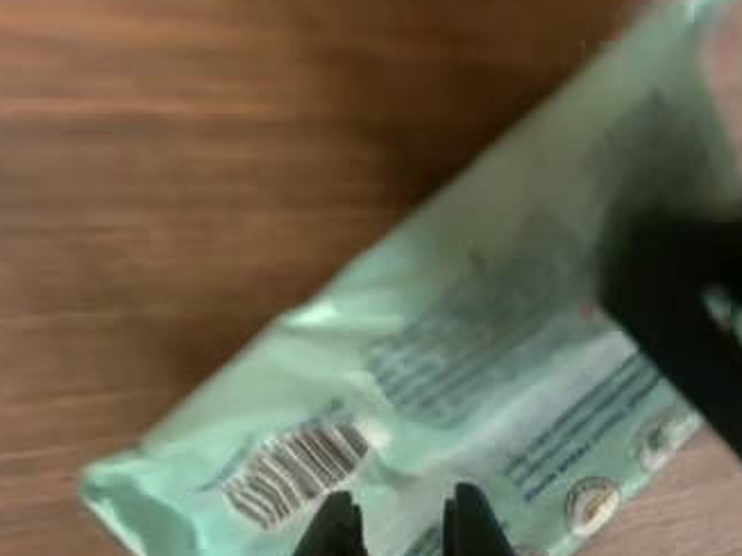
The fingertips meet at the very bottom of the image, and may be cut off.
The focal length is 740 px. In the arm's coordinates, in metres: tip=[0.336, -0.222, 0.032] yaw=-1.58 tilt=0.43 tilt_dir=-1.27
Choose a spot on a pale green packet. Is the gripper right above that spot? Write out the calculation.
Pale green packet: at (452, 373)
Spot straight below the gripper: (329, 422)
Error right in the image ≈ 0.022 m
Error up in the image ≈ 0.006 m
Image right, in the arm's axes = (cos(yaw), sin(yaw)) = (cos(-1.58), sin(-1.58)) = (-0.009, -1.000)
Image up, in the arm's axes = (-sin(yaw), cos(yaw)) = (1.000, -0.009)
Move = error right × image right + error up × image up = 0.022 × (-0.009, -1.000) + 0.006 × (1.000, -0.009) = (0.006, -0.022) m
Goal = tip + move = (0.336, -0.222) + (0.006, -0.022) = (0.342, -0.244) m
Distance to move = √(0.006² + (-0.022)²) = 0.023 m
Lined up (within 0.02 m)? 0.023 ≥ 0.02, so no
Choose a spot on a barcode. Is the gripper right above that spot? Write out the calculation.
Barcode: at (300, 464)
Spot straight below the gripper: (329, 422)
Error right in the image ≈ -0.005 m
Error up in the image ≈ -0.006 m
Image right, in the arm's axes = (cos(yaw), sin(yaw)) = (cos(-1.58), sin(-1.58)) = (-0.009, -1.000)
Image up, in the arm's axes = (-sin(yaw), cos(yaw)) = (1.000, -0.009)
Move = error right × image right + error up × image up = -0.005 × (-0.009, -1.000) + (-0.006) × (1.000, -0.009) = (-0.006, 0.005) m
Goal = tip + move = (0.336, -0.222) + (-0.006, 0.005) = (0.330, -0.217) m
Distance to move = √((-0.006)² + 0.005²) = 0.008 m
Lined up (within 0.02 m)? 0.008 < 0.02, so yes
